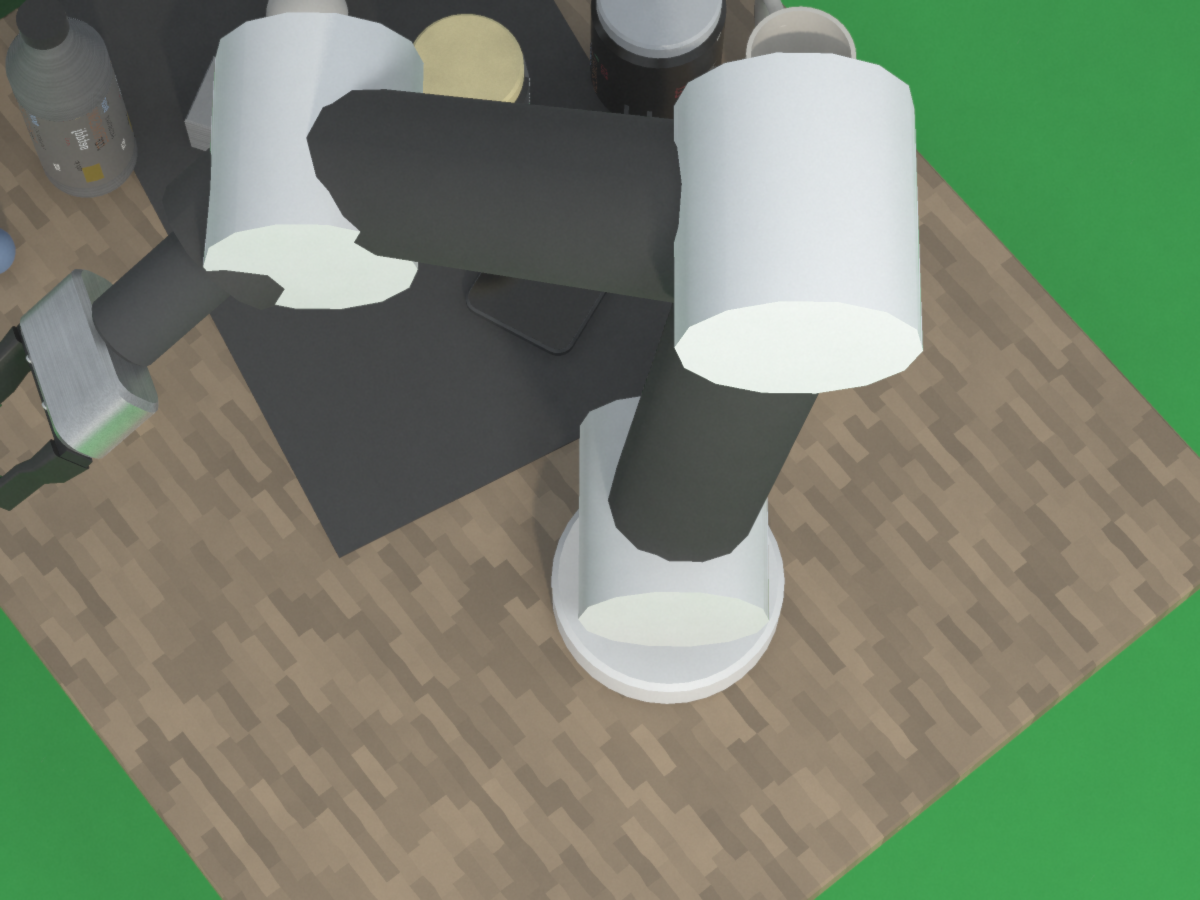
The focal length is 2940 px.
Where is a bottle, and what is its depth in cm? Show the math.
Pixel: (70, 101)
Opposite edges: (21, 112), (116, 80)
Apparent span = √((116 − 21)² + (112 − 80)²) = 100 px
Physical span ≈ 6.2 cm
Distance = focal length × physical span / apparent span = 2940 × 6.2 / 100 = 182.3 cm
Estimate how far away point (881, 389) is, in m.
1.885
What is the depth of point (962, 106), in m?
2.891
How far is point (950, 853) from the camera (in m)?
2.634
